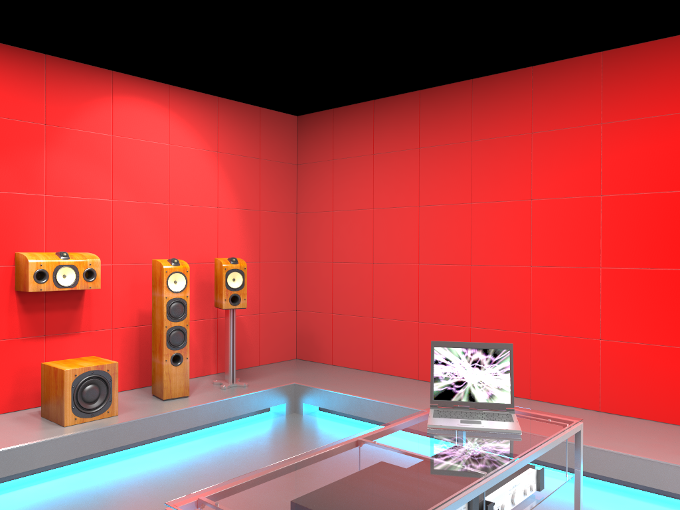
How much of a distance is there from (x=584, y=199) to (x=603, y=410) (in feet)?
4.82

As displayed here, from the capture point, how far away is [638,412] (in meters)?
3.93

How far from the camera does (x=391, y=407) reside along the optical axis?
4281 mm

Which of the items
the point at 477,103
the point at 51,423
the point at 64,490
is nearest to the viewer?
the point at 64,490

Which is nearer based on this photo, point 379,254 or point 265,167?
point 379,254

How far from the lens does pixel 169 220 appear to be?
4938 millimetres

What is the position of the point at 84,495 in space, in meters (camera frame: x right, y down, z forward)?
(-1.41, 1.33, 3.26)

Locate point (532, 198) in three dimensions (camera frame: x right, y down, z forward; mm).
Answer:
(1442, -420, 4403)

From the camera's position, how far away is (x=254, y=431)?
175 inches

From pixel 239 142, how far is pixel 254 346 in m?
1.93

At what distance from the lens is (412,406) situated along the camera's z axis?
13.9 feet

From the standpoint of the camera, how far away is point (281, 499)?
1.58 meters

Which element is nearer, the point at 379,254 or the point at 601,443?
the point at 601,443

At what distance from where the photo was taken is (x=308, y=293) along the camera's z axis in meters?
5.95

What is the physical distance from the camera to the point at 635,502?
3197 mm

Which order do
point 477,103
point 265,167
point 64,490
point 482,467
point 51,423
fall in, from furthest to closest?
point 265,167
point 477,103
point 51,423
point 64,490
point 482,467

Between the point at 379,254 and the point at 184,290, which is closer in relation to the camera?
the point at 184,290

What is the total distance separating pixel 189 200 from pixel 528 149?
2.82 metres

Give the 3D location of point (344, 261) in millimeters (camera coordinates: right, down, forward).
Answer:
(41, 67, 5636)

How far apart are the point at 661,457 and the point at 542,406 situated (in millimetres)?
1092

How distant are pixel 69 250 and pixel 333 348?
2564mm

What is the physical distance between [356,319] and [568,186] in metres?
2.25

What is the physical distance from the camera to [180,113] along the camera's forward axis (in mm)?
5009
